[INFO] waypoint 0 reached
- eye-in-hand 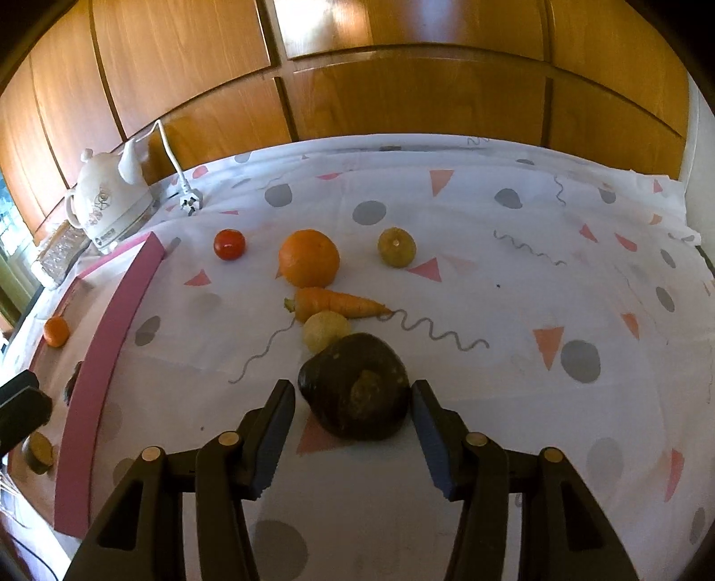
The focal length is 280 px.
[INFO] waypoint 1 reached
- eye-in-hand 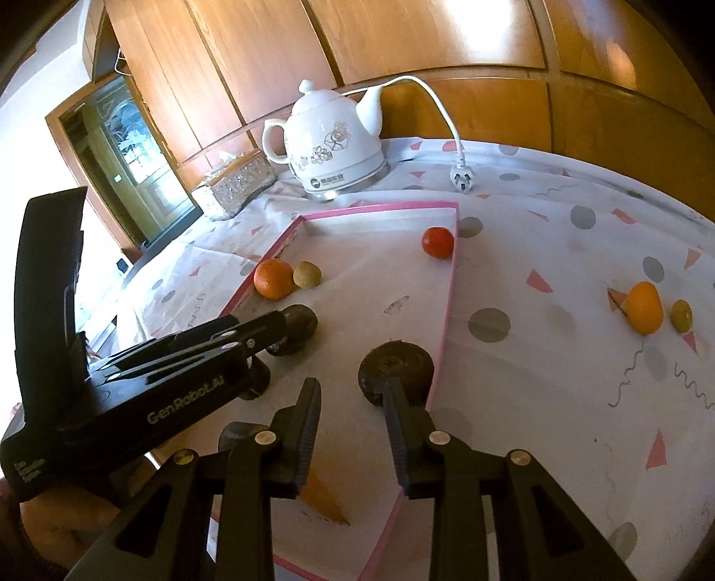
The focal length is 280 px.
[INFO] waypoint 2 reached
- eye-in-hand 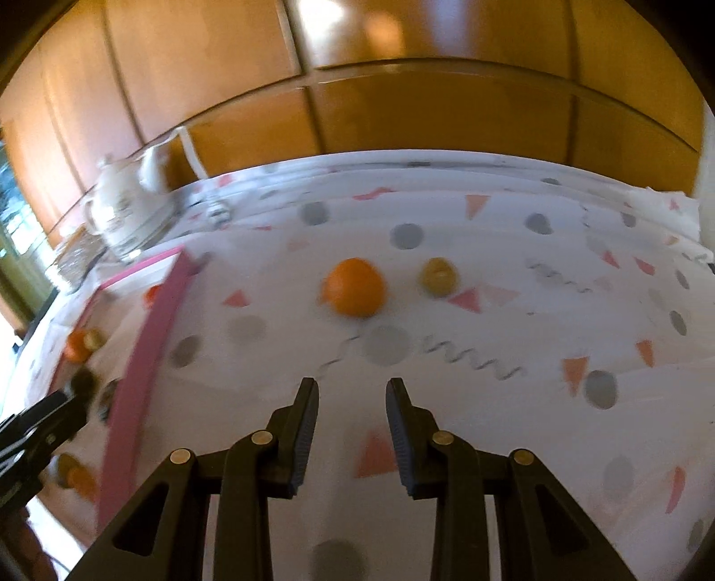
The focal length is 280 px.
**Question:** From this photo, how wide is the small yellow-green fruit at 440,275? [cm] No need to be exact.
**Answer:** 3 centimeters

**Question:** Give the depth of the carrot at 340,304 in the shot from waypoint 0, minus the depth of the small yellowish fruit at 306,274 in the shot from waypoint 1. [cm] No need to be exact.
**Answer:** -8 centimeters

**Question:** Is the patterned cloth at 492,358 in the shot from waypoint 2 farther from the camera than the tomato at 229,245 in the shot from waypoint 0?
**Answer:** No

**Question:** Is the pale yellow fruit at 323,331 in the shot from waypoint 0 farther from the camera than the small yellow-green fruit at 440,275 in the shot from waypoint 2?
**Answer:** No

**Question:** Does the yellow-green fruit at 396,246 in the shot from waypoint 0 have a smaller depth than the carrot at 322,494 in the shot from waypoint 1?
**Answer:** No

